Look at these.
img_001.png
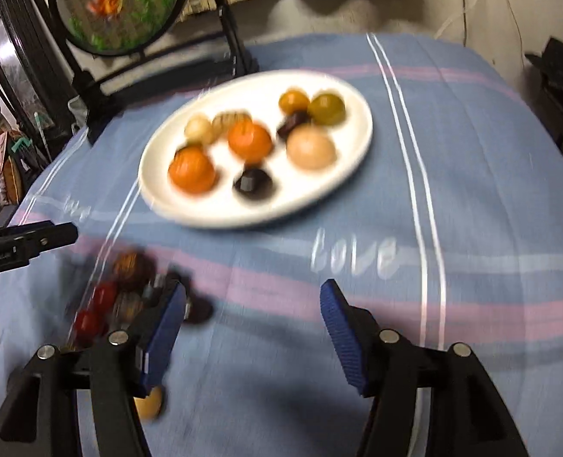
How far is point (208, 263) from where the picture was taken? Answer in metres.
Around 0.212 metres

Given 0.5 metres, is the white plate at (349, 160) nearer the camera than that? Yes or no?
Yes

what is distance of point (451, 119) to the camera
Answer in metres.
Around 0.232 metres

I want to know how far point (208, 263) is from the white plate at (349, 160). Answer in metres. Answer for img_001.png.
Around 0.144 metres

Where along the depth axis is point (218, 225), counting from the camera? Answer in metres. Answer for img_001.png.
Around 0.193 metres

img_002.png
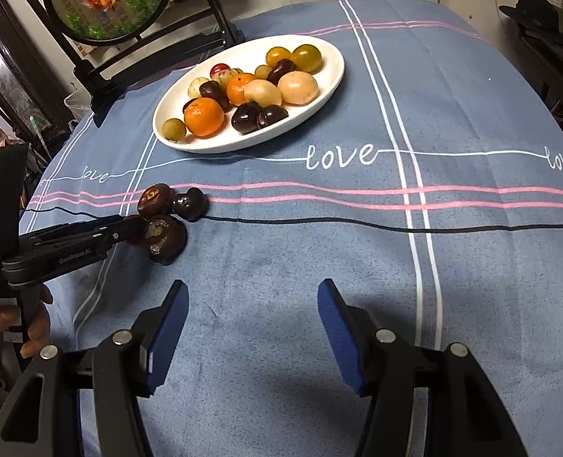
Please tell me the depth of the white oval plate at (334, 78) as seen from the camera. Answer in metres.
Around 0.251 metres

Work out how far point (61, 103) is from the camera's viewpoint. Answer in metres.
Around 1.031 metres

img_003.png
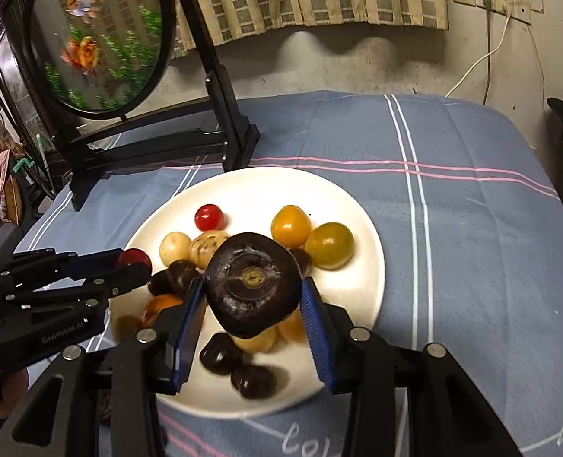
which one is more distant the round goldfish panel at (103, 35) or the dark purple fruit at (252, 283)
The round goldfish panel

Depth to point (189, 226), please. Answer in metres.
Around 0.293 metres

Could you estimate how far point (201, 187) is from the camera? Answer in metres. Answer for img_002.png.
Around 0.261 metres

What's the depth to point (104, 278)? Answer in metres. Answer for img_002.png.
Around 0.242 metres

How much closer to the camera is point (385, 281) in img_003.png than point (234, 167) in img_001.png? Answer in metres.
0.060 metres

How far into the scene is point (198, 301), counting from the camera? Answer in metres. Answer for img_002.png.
Around 0.200 metres

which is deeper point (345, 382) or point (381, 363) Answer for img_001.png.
Point (345, 382)

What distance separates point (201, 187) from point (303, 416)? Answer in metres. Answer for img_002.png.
Around 0.225 metres

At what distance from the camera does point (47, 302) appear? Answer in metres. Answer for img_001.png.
Around 0.216 metres

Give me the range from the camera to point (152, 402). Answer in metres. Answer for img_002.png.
Around 0.159 metres

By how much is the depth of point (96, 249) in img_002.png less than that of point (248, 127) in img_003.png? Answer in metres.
0.217 metres

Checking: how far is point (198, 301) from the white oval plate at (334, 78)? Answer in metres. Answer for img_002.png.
Around 0.259 metres

